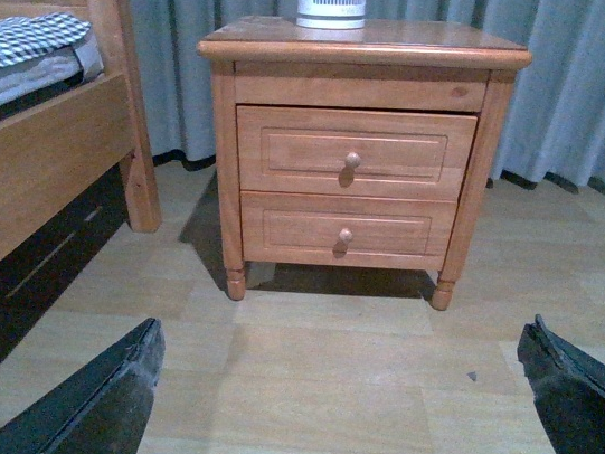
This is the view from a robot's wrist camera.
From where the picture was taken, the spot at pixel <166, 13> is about 112 cm away.
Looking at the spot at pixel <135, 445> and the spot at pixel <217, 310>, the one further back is the spot at pixel <217, 310>.
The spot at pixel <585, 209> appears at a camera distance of 125 cm.
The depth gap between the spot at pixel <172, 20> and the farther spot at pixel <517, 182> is 30 cm.
